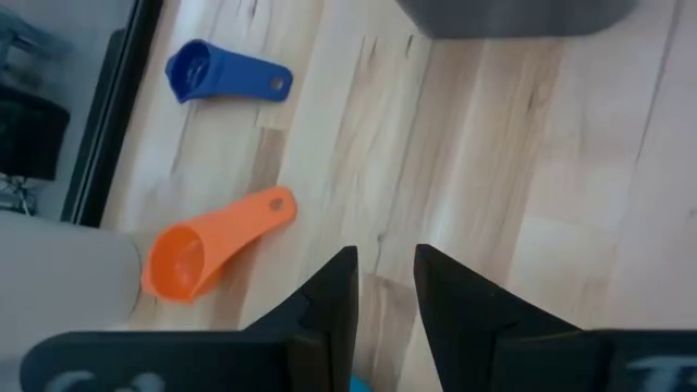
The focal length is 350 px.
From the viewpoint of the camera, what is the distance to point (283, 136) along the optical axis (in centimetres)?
27.9

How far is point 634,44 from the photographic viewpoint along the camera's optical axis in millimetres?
179

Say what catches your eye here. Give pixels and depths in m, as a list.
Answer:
- orange cup (212, 245): 0.258 m

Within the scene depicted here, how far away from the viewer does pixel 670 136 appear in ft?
0.55

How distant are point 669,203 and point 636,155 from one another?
0.03 m

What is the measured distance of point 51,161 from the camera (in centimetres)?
223.8

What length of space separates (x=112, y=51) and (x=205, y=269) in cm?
244.4

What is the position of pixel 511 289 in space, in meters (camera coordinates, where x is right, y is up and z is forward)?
(0.086, -0.048, 0.190)

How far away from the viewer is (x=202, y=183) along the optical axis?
0.32 meters

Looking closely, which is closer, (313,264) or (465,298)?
(465,298)

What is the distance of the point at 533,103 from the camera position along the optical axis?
0.20 meters

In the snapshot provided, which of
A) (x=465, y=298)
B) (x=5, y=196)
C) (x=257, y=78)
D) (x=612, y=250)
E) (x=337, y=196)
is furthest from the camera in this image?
(x=5, y=196)

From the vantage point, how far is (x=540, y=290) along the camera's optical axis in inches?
7.20

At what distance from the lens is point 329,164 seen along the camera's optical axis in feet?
0.84

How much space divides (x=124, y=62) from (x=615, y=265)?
1.509 feet

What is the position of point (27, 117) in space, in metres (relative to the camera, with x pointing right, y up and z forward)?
(-1.928, 0.491, 2.076)

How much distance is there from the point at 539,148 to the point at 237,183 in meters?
0.22

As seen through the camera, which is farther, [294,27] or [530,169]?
[294,27]
